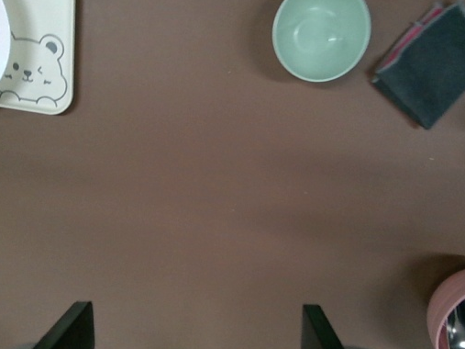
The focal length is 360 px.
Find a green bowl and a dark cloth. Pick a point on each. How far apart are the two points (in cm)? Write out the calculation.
Green bowl: at (321, 29), depth ≈ 47.3 cm
Dark cloth: at (437, 63), depth ≈ 47.9 cm
Offset in the image plane ≈ 16.6 cm
Depth offset = 47.9 − 47.3 = 0.6 cm
Straight-line distance = √(offset in the image plane² + depth offset²) = √(16.6² + 0.6²) = 16.6 cm
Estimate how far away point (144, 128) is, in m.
0.536
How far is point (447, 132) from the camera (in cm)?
52.2
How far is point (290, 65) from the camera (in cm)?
47.2
